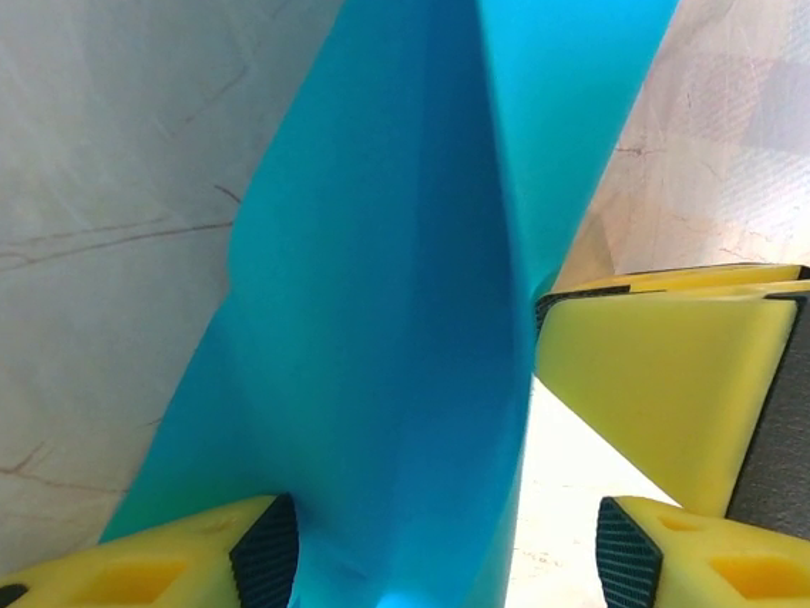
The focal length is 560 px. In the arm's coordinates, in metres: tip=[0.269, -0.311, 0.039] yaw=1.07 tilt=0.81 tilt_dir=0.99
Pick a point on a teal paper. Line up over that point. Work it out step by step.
Teal paper: pixel (355, 383)
Where the gripper would land: (389, 479)
Offset right in the picture ≈ -0.004 m
Offset up in the picture ≈ 0.022 m
Picture right, in the arm's axes = (cos(yaw), sin(yaw)) = (cos(1.07), sin(1.07)) = (0.480, 0.877)
Picture up, in the arm's axes = (-sin(yaw), cos(yaw)) = (-0.877, 0.480)
Move = offset right · picture right + offset up · picture up = -0.004 · (0.480, 0.877) + 0.022 · (-0.877, 0.480) = (-0.021, 0.007) m
Goal = tip + move = (0.269, -0.311) + (-0.021, 0.007) = (0.248, -0.304) m
Length of the move = √((-0.021)² + 0.007²) = 0.022 m
Lined up before moving (within 0.02 m)? 0.022 ≥ 0.02, so no
